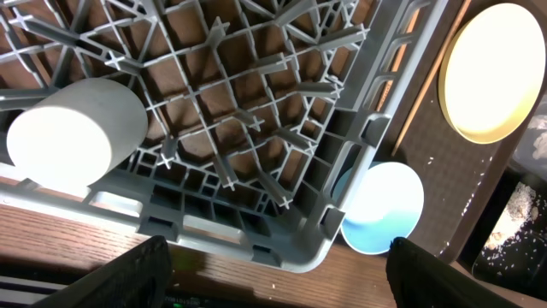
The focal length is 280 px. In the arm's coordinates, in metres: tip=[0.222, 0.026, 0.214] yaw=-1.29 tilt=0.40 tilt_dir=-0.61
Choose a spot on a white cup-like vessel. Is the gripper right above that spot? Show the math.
White cup-like vessel: at (77, 133)
Going straight down, the gripper lands at: (210, 144)
Gap right in the picture ≈ -0.092 m
Gap up in the picture ≈ 0.028 m
Picture right, in the arm's axes = (cos(yaw), sin(yaw)) = (cos(-1.29), sin(-1.29)) = (0.277, -0.961)
Picture up, in the arm's axes = (-sin(yaw), cos(yaw)) = (0.961, 0.277)
Move = gap right × picture right + gap up × picture up = -0.092 × (0.277, -0.961) + 0.028 × (0.961, 0.277) = (0.001, 0.096) m
Goal = tip + move = (0.222, 0.026) + (0.001, 0.096) = (0.223, 0.122) m
Distance to move = √(0.001² + 0.096²) = 0.096 m
Lined up (within 0.02 m)? 0.096 ≥ 0.02, so no
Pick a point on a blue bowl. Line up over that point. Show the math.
Blue bowl: at (385, 208)
Going straight down, the gripper lands at: (210, 144)
Gap right in the picture ≈ 0.230 m
Gap up in the picture ≈ -0.097 m
Picture right, in the arm's axes = (cos(yaw), sin(yaw)) = (cos(-1.29), sin(-1.29)) = (0.277, -0.961)
Picture up, in the arm's axes = (-sin(yaw), cos(yaw)) = (0.961, 0.277)
Move = gap right × picture right + gap up × picture up = 0.230 × (0.277, -0.961) + (-0.097) × (0.961, 0.277) = (-0.030, -0.248) m
Goal = tip + move = (0.222, 0.026) + (-0.030, -0.248) = (0.192, -0.222) m
Distance to move = √((-0.030)² + (-0.248)²) = 0.250 m
Lined up before moving (within 0.02 m)? 0.250 ≥ 0.02, so no
